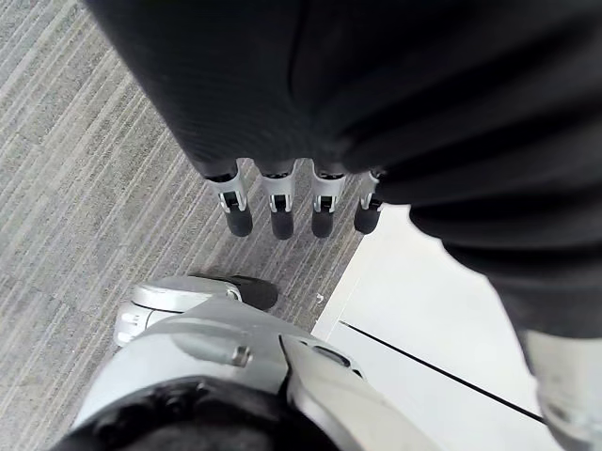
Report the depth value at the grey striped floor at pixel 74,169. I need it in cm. 53.8 centimetres
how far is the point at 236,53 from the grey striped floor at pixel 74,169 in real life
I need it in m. 0.649 metres
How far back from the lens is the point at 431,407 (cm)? 29.3 centimetres
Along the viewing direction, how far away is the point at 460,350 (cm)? 29.4 centimetres
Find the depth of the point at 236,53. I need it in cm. 5.9 centimetres
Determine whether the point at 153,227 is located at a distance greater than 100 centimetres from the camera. No
